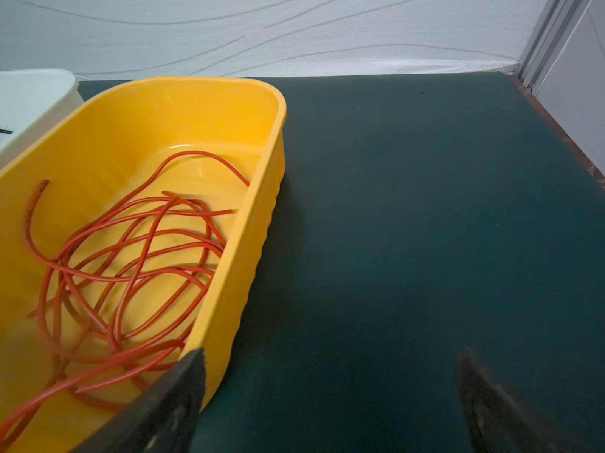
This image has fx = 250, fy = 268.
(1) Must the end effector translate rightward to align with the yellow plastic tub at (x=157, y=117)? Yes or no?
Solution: no
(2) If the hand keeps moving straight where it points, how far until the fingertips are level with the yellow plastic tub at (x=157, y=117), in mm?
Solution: 195 mm
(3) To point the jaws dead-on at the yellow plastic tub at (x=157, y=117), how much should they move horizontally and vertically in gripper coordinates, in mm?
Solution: 160 mm left / 59 mm up
